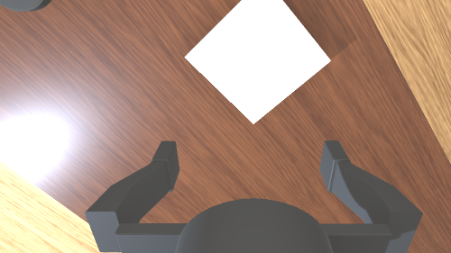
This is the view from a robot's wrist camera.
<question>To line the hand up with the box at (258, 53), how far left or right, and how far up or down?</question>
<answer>right: 1.8 cm, up: 1.7 cm</answer>
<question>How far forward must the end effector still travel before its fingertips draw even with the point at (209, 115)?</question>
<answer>24.0 cm</answer>
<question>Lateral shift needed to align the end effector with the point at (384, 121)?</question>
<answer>right: 25.0 cm</answer>
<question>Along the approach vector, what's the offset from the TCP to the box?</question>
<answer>21.4 cm</answer>
